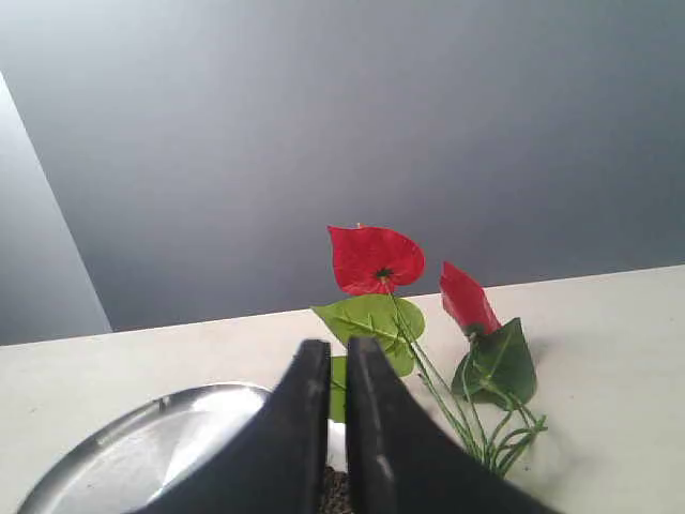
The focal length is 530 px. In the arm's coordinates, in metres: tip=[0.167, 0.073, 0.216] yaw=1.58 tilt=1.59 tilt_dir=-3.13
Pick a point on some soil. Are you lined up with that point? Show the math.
Soil: at (339, 492)
Going straight down, the gripper lands: below the image
Offset right in the image ~ -0.050 m
Offset up in the image ~ 0.156 m
Image right, in the arm's axes = (cos(yaw), sin(yaw)) = (cos(1.58), sin(1.58)) = (-0.009, 1.000)
Image up, in the arm's axes = (-sin(yaw), cos(yaw)) = (-1.000, -0.009)
Move = offset right * image right + offset up * image up = -0.050 * (-0.009, 1.000) + 0.156 * (-1.000, -0.009) = (-0.156, -0.051) m
New position = tip + move = (0.167, 0.073) + (-0.156, -0.051) = (0.011, 0.022) m
Length of the move = sqrt((-0.156)**2 + (-0.051)**2) = 0.164 m
Lined up (within 0.02 m)? 0.164 >= 0.02, so no
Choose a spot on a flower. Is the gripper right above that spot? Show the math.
Flower: at (376, 257)
Going straight down, the gripper lands: below the image
Offset right in the image ~ 0.004 m
Offset up in the image ~ 0.400 m
Image right, in the arm's axes = (cos(yaw), sin(yaw)) = (cos(1.58), sin(1.58)) = (-0.009, 1.000)
Image up, in the arm's axes = (-sin(yaw), cos(yaw)) = (-1.000, -0.009)
Move = offset right * image right + offset up * image up = 0.004 * (-0.009, 1.000) + 0.400 * (-1.000, -0.009) = (-0.400, 0.000) m
New position = tip + move = (0.167, 0.073) + (-0.400, 0.000) = (-0.233, 0.073) m
Length of the move = sqrt((-0.400)**2 + 0.000**2) = 0.400 m
Lined up (within 0.02 m)? 0.400 >= 0.02, so no
